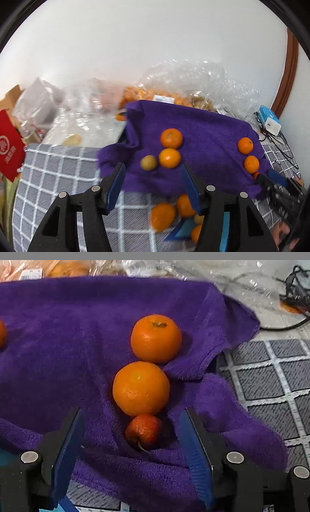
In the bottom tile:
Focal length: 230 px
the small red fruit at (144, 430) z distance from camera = 138 millimetres
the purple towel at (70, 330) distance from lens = 235 millimetres
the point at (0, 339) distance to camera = 211 millimetres
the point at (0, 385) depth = 185 millimetres
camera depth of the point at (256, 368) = 194 millimetres
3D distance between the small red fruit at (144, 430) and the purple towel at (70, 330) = 155 millimetres
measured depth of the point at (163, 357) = 185 millimetres
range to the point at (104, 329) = 233 millimetres
